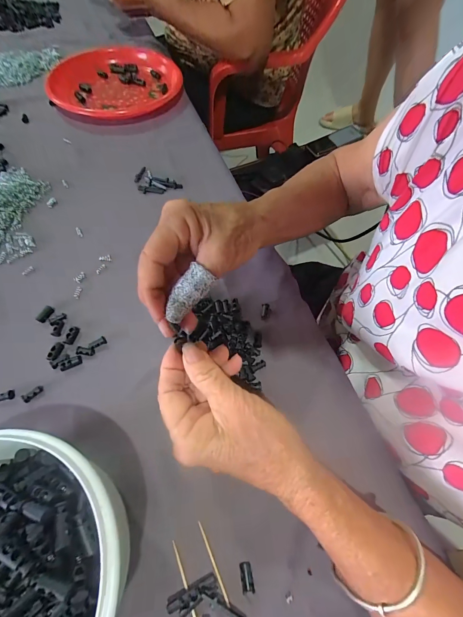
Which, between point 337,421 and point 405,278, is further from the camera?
point 337,421

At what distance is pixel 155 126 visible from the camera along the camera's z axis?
1.537ft

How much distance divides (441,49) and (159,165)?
1046mm

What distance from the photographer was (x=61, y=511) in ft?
0.57

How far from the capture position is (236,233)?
0.21 meters

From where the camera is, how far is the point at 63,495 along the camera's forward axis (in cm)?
18.4

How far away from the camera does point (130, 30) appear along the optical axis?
0.62 m

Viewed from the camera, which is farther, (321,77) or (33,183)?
(321,77)

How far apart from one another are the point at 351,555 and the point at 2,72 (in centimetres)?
80.7

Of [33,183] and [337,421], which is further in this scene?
[33,183]

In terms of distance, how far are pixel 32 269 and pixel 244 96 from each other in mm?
628

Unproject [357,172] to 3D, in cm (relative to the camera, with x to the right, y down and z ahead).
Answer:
(12.9, -14.0, 29.3)

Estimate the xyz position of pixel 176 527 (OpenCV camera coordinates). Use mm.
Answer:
(-44, 174, 226)

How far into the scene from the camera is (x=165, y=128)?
0.46m

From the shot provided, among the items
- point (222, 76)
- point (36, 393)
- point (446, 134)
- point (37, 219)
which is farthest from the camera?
point (222, 76)

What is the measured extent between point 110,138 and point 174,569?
539mm

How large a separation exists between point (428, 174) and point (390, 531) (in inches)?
9.94

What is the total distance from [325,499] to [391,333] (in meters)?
0.14

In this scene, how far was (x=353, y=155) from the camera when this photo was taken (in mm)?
291

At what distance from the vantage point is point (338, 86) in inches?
51.27

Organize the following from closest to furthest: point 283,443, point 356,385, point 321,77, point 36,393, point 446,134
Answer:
point 283,443 < point 446,134 < point 36,393 < point 356,385 < point 321,77

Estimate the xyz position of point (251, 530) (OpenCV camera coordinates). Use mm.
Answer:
(16, 178, 229)

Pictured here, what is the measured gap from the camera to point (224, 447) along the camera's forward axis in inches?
7.03
